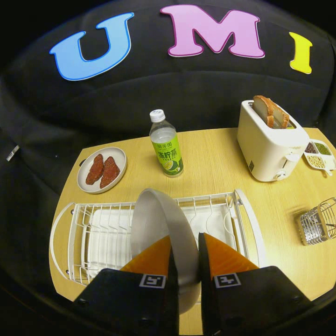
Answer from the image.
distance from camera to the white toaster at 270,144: 0.283m
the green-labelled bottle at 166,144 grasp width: 0.057m
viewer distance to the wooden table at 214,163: 0.457m
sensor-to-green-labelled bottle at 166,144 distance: 0.324m
